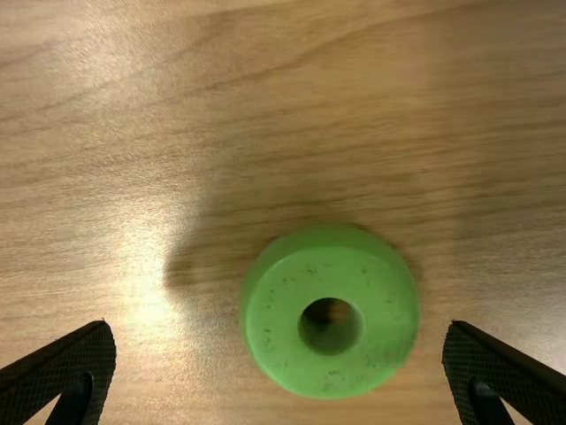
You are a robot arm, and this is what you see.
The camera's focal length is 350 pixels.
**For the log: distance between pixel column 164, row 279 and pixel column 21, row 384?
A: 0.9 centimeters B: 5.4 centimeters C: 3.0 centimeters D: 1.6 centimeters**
B

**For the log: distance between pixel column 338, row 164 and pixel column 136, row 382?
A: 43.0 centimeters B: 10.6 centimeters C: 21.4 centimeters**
B

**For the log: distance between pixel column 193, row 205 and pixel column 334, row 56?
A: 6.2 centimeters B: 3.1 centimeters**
A

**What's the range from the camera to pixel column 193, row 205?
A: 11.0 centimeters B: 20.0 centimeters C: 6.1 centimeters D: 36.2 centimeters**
A

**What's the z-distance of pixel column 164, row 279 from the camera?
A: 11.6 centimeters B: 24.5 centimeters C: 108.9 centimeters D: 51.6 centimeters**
A

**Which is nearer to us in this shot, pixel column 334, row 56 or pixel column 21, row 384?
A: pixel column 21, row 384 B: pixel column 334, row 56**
A

